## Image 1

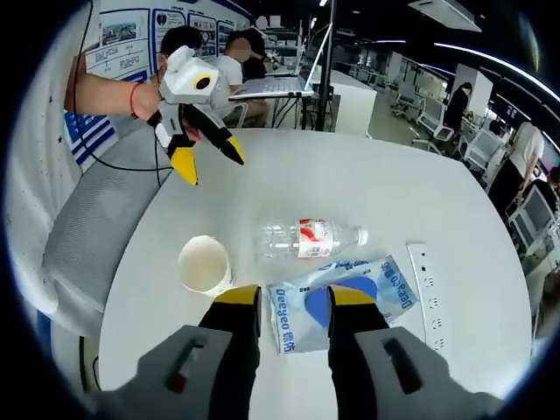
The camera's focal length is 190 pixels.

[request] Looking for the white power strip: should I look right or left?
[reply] right
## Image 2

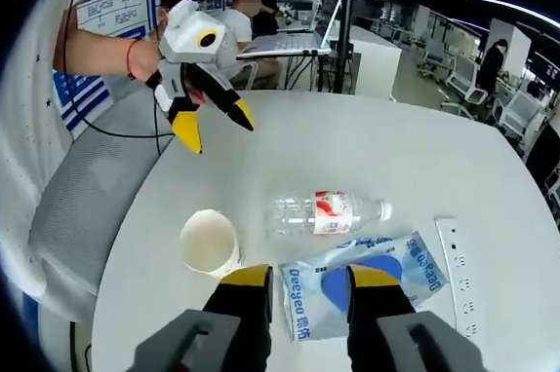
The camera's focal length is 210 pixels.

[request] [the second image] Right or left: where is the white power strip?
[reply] right
